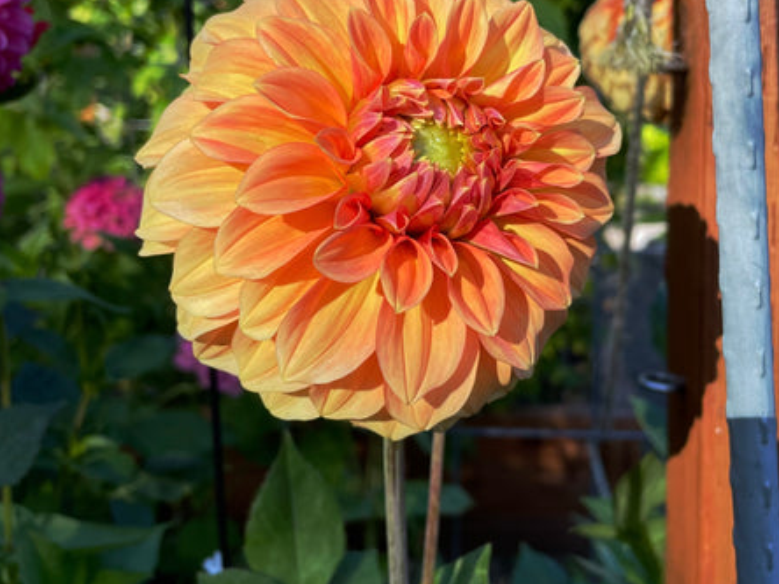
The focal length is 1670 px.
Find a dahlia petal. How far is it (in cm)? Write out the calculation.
Location: (262, 242)
Endpoints: (214, 253), (325, 225)
Apparent size = √((325 - 214)² + (253 - 225)²) = 114 px
Actual size ≈ 3.2 cm
Distance = focal length × actual size / apparent size = 1670 × 3.2 / 114 = 46.9 cm
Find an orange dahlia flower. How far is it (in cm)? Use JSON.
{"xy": [378, 192], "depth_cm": 47.8}
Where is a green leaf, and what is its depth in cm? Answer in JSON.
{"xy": [297, 532], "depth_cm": 64.2}
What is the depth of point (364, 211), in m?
0.477
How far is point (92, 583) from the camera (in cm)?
71.8
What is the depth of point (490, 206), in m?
0.484
